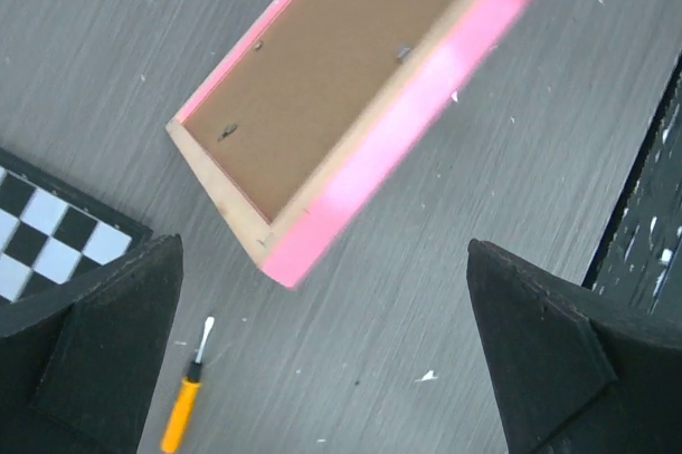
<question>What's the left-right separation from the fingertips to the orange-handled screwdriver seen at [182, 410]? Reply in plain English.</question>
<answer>Roughly 13.9 centimeters to the left.</answer>
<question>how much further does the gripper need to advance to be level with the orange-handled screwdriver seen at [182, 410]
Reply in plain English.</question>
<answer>5.1 centimeters more.</answer>
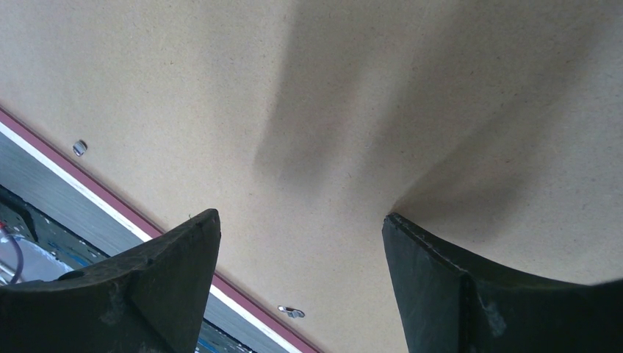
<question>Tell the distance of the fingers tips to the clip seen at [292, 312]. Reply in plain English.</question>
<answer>Roughly 12.2 centimeters.</answer>
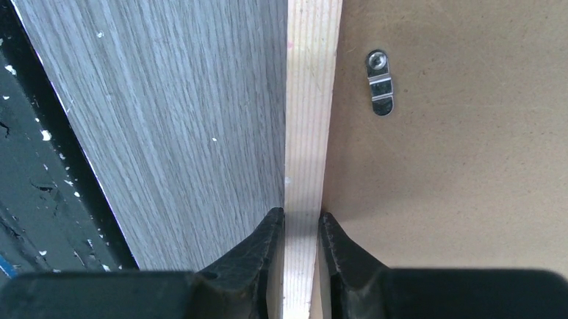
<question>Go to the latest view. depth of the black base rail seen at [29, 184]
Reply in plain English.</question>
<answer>Estimated at 14.6 centimeters.</answer>
